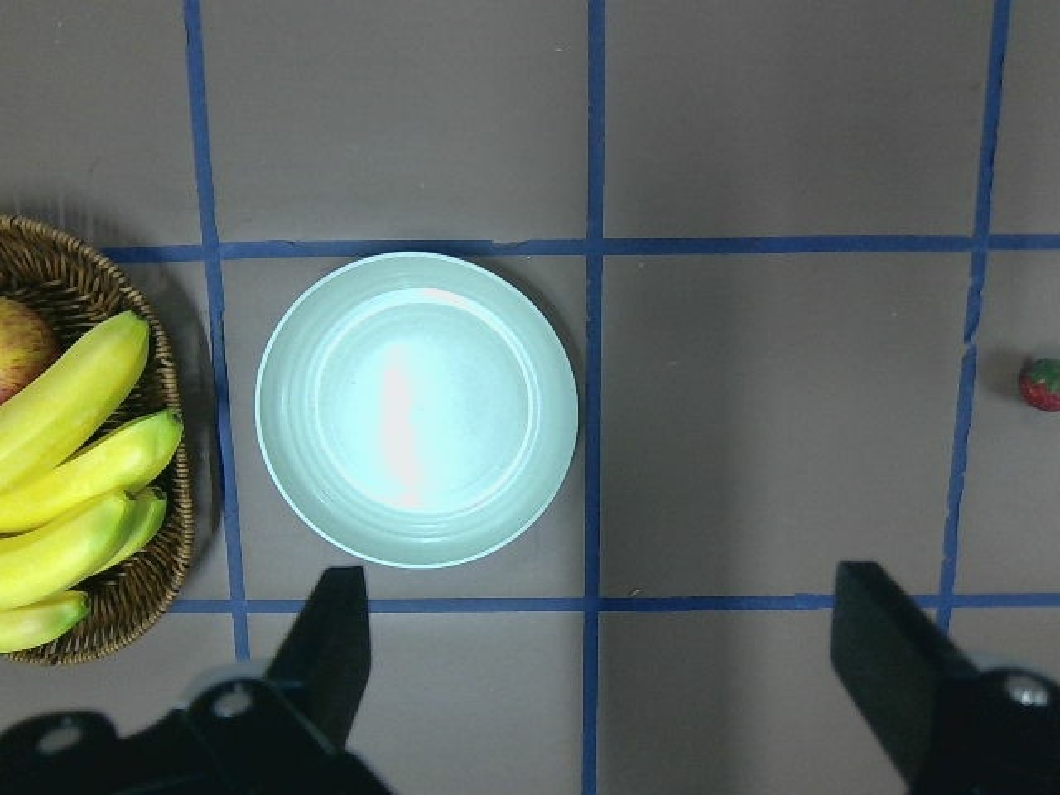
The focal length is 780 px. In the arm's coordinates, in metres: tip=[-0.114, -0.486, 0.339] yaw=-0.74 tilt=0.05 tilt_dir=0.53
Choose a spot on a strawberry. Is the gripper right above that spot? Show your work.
Strawberry: pixel (1032, 385)
Going straight down, the gripper lands at: (565, 377)
Gap right in the picture ~ 0.288 m
Gap up in the picture ~ -0.009 m
Picture right, in the arm's axes = (cos(yaw), sin(yaw)) = (cos(-0.74), sin(-0.74)) = (0.738, -0.674)
Picture up, in the arm's axes = (-sin(yaw), cos(yaw)) = (0.674, 0.738)
Move = gap right * picture right + gap up * picture up = 0.288 * (0.738, -0.674) + (-0.009) * (0.674, 0.738) = (0.206, -0.201) m
Target = tip + move = (-0.114, -0.486) + (0.206, -0.201) = (0.092, -0.687) m
Length of the move = sqrt(0.206**2 + (-0.201)**2) = 0.288 m
Lined up (within 0.02 m)? 0.288 >= 0.02, so no
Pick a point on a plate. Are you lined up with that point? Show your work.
Plate: pixel (418, 393)
Going straight down, the gripper lands at: (565, 377)
Gap right in the picture ~ -0.094 m
Gap up in the picture ~ -0.011 m
Picture right, in the arm's axes = (cos(yaw), sin(yaw)) = (cos(-0.74), sin(-0.74)) = (0.738, -0.674)
Picture up, in the arm's axes = (-sin(yaw), cos(yaw)) = (0.674, 0.738)
Move = gap right * picture right + gap up * picture up = -0.094 * (0.738, -0.674) + (-0.011) * (0.674, 0.738) = (-0.077, 0.055) m
Target = tip + move = (-0.114, -0.486) + (-0.077, 0.055) = (-0.191, -0.431) m
Length of the move = sqrt((-0.077)**2 + 0.055**2) = 0.095 m
Lined up (within 0.02 m)? 0.095 >= 0.02, so no
